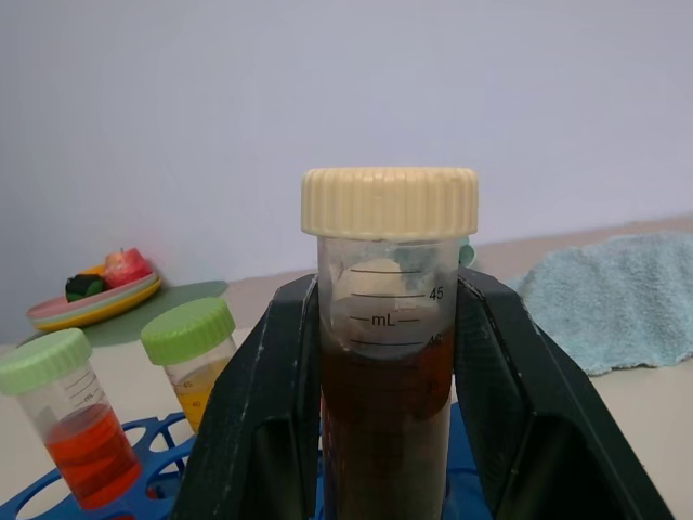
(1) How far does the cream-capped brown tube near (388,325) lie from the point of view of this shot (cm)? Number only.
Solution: 7.6
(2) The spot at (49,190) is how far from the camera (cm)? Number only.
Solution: 81.3
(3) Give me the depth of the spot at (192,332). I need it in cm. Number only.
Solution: 15.6
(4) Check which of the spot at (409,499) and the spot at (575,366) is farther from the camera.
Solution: spot at (409,499)
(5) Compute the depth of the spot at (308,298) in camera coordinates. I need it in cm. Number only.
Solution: 8.3
